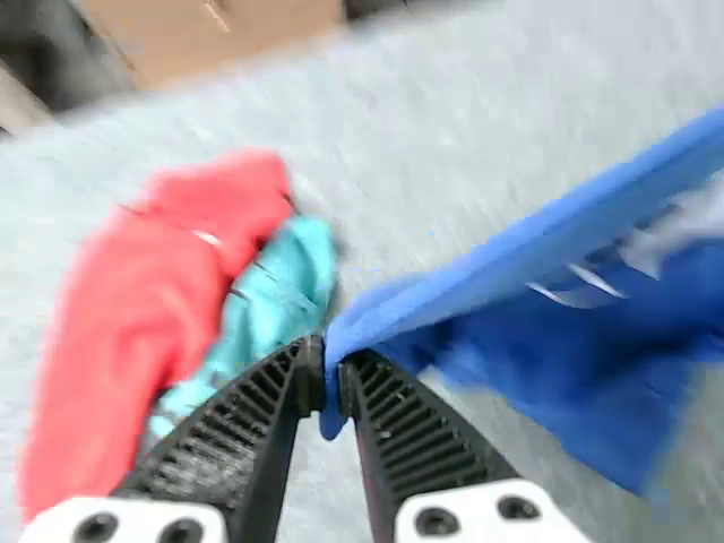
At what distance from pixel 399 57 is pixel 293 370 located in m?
0.431

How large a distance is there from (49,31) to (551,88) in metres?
1.969

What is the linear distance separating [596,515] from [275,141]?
14.92 inches

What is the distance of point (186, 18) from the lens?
103.9 centimetres

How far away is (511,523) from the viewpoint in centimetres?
7.1

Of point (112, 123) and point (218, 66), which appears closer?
point (112, 123)

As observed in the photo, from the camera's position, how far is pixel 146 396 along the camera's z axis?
0.335 m

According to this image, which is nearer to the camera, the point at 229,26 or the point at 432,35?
the point at 432,35

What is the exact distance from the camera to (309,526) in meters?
0.329

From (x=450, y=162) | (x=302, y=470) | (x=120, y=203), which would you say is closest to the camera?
(x=302, y=470)

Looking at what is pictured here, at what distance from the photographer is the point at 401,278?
0.386m

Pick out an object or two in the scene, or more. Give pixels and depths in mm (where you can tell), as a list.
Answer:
- teal shirt (284,284): 353 mm
- red shirt (148,284)

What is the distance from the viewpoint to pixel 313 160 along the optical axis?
1.500ft

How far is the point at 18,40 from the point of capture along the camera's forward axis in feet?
6.005

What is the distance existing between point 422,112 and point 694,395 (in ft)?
0.950

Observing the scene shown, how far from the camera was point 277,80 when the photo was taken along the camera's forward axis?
51.3cm

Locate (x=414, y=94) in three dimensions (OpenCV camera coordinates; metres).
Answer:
(0.059, -0.151, 0.459)

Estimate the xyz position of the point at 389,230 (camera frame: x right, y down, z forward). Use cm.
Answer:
(3.3, -2.7, 40.7)
